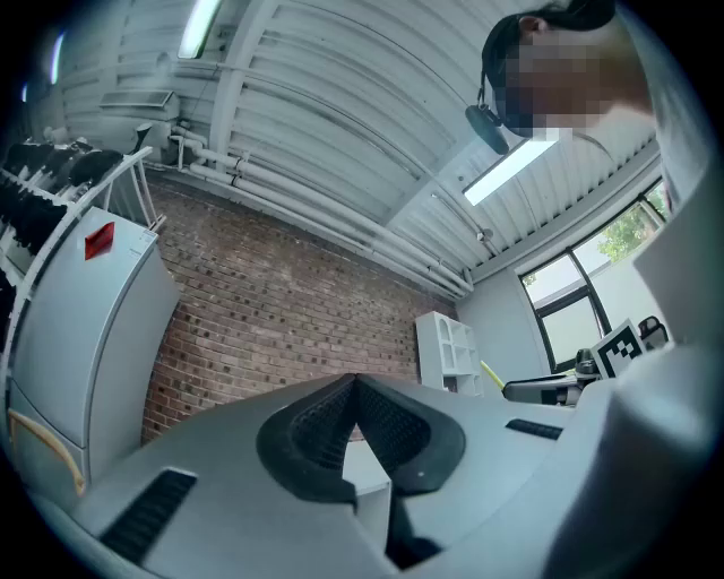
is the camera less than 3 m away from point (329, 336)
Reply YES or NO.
YES

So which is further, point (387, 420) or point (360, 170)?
Point (360, 170), it's more distant.

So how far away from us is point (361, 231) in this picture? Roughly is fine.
1.7 m, roughly.

